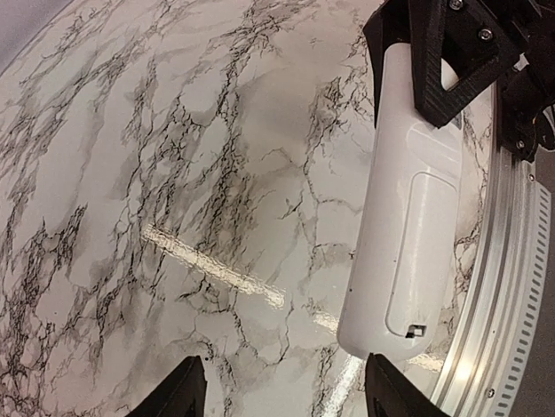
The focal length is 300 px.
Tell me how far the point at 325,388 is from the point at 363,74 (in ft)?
1.11

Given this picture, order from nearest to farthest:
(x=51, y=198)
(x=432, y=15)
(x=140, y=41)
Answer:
1. (x=432, y=15)
2. (x=51, y=198)
3. (x=140, y=41)

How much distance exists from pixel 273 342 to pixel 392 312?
162 millimetres

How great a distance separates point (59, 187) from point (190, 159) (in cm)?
15.1

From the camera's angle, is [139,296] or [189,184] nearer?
[139,296]

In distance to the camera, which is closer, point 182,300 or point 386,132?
point 386,132

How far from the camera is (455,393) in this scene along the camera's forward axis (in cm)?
22.1

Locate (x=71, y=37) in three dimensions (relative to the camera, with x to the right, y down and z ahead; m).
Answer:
(-0.312, -0.260, 0.330)

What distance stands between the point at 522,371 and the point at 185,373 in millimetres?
369

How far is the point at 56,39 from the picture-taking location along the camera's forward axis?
0.33 metres

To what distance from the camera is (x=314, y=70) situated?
1.057 ft

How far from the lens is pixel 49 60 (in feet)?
1.03

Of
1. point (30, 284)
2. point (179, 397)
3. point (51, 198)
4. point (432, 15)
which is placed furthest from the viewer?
point (51, 198)

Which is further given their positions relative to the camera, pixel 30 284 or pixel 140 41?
pixel 140 41

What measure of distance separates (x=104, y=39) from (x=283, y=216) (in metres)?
0.35

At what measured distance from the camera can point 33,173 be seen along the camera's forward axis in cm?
26.2

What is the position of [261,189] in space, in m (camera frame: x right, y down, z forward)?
(-0.015, -0.017, 0.273)

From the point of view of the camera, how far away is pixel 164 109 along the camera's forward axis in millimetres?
294

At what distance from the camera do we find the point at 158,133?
11.19 inches

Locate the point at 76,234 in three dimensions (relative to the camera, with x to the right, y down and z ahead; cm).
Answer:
(-19.6, 2.4, 24.7)

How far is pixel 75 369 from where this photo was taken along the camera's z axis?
8.19 inches

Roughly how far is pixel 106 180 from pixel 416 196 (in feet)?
0.91

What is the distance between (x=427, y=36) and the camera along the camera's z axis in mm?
99
